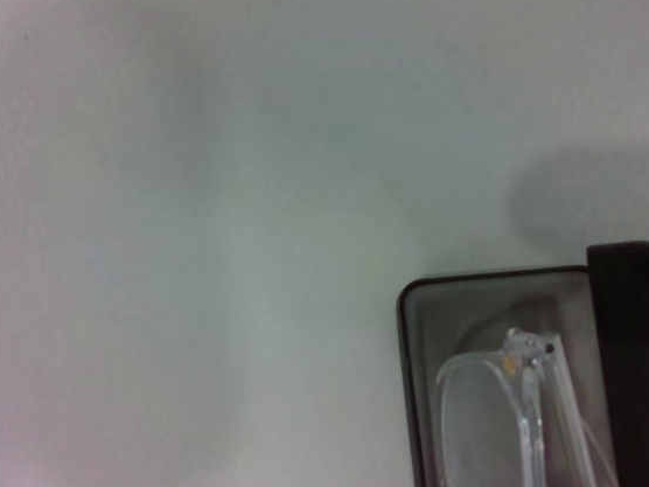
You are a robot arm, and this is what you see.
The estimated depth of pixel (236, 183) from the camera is 25cm.
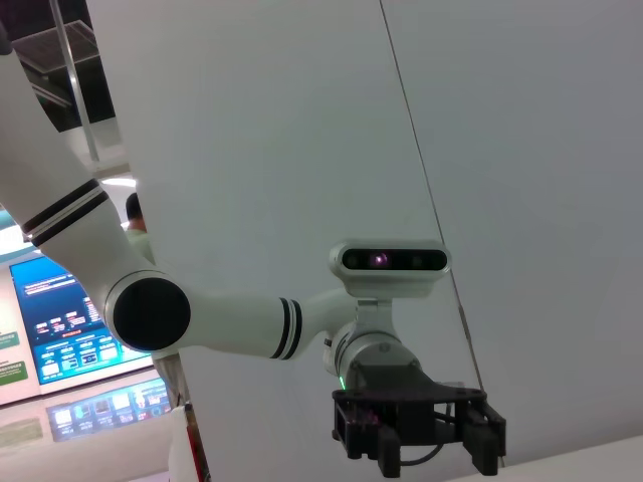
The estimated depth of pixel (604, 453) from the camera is 75cm.
